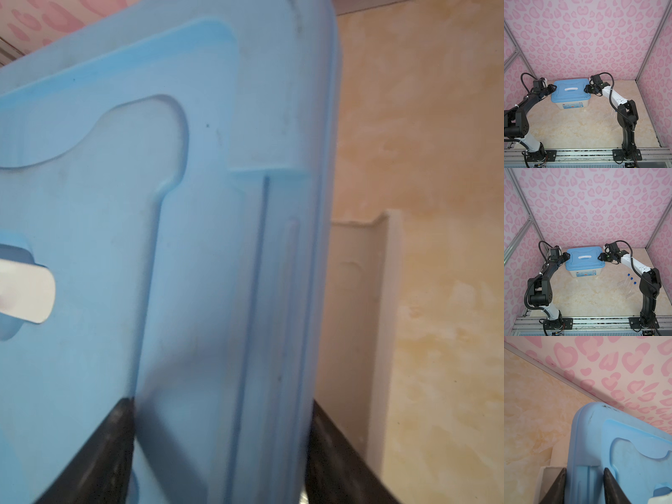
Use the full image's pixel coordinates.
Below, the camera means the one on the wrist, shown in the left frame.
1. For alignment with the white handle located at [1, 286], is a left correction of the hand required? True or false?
True
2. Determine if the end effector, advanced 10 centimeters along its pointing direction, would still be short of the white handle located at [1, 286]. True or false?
False
